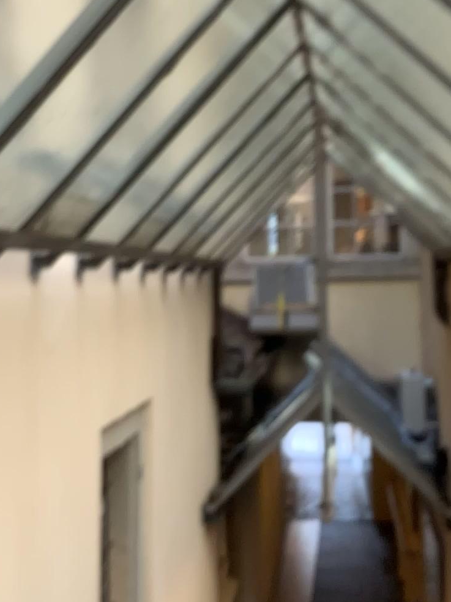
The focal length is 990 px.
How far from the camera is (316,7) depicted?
291cm

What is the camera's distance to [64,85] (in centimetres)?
230

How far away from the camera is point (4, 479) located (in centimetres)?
312

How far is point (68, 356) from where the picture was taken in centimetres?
387

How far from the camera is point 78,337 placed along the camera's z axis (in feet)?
13.1

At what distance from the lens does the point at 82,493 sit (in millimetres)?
4046

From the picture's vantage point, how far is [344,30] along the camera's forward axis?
2851 mm

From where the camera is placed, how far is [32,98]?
2.16 m

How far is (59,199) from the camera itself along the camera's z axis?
288 centimetres
